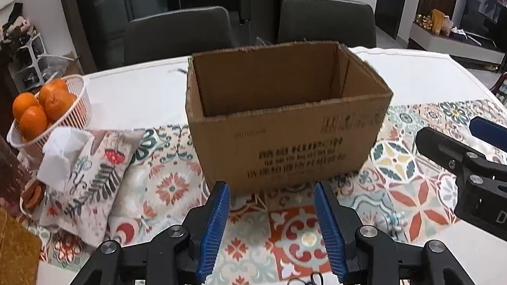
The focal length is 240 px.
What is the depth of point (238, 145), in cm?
24.3
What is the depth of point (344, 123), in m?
0.259
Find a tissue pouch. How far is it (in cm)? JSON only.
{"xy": [81, 169], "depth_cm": 26.1}
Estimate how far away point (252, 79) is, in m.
0.360
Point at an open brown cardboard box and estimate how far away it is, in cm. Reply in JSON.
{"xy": [286, 119], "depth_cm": 23.3}
